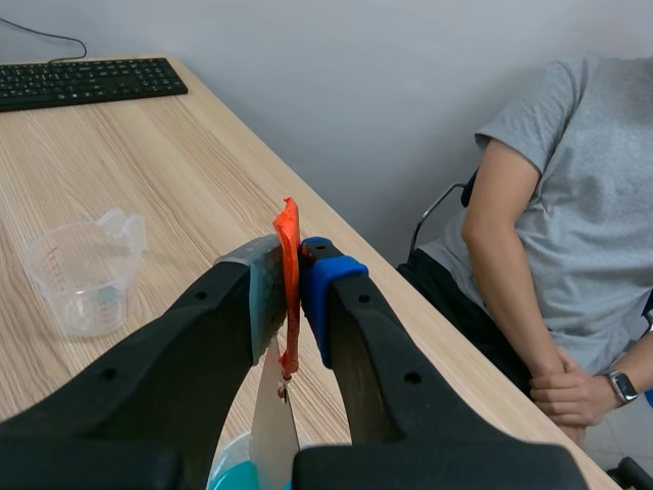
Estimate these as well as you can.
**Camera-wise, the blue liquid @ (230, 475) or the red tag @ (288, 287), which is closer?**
red tag

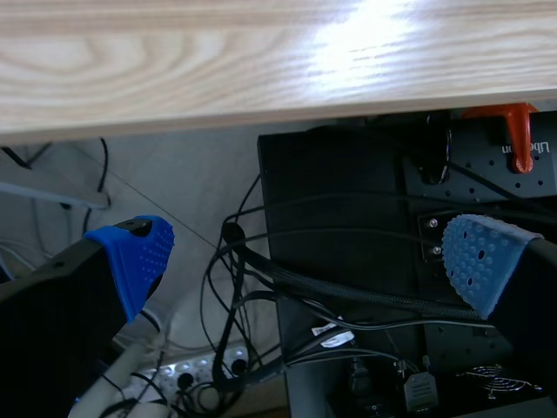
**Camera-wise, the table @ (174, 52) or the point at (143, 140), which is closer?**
table @ (174, 52)

